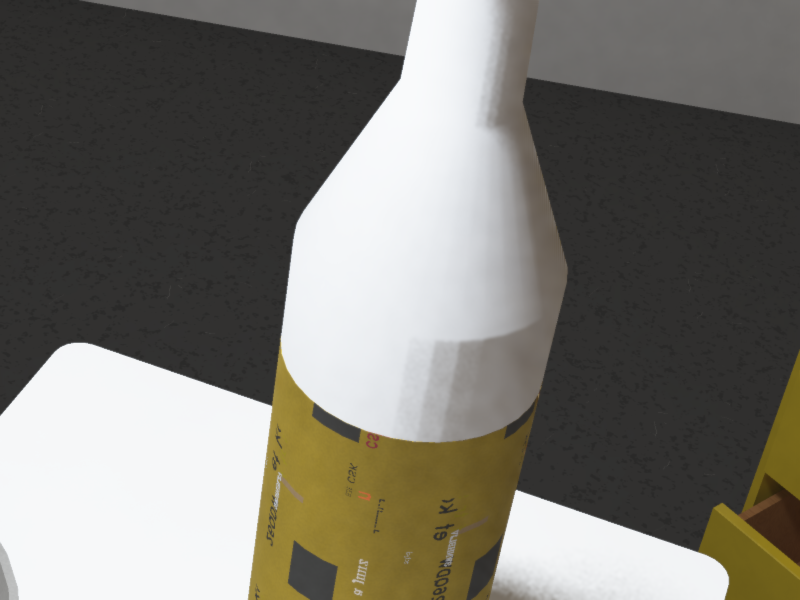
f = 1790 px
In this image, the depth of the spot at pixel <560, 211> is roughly 2.48 metres.
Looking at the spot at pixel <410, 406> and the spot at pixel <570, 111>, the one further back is the spot at pixel <570, 111>.
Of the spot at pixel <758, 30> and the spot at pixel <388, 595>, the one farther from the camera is the spot at pixel <758, 30>.
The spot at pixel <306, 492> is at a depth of 0.51 metres.
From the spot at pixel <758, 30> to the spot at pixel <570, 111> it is 0.30 metres.
